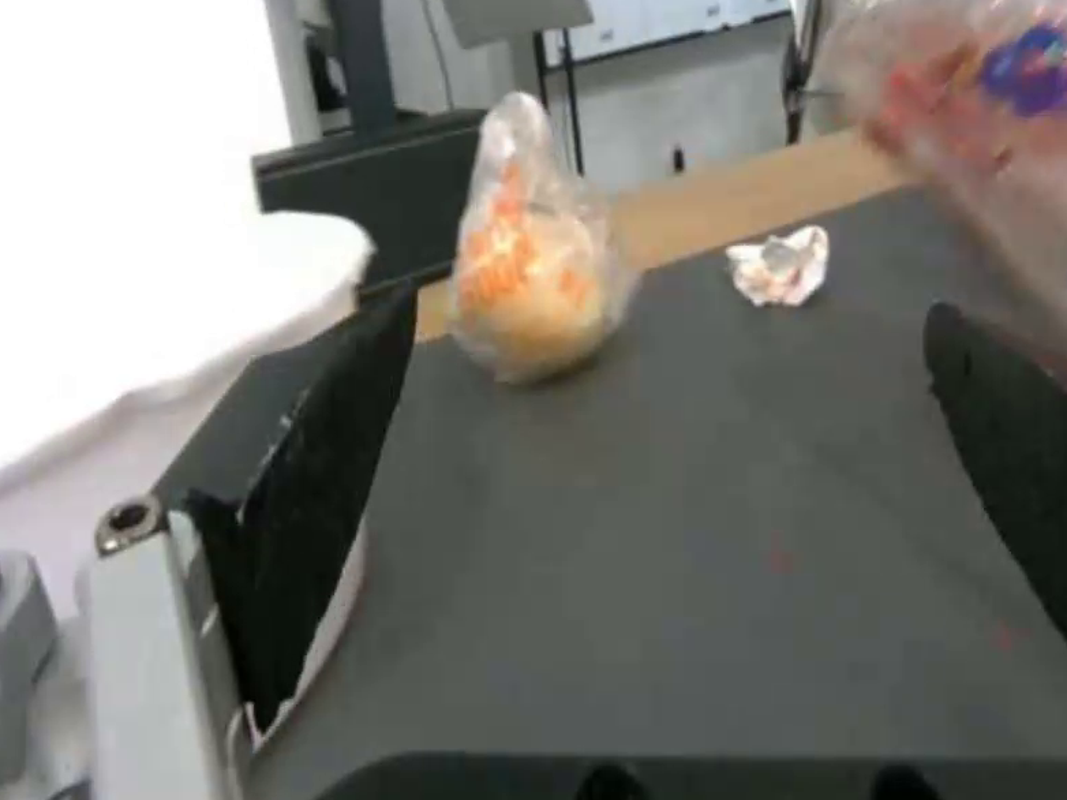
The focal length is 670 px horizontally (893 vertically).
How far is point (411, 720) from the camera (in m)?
0.185
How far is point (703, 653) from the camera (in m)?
0.190
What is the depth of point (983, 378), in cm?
10.5
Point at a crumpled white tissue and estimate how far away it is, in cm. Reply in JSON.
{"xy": [781, 266], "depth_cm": 38.1}
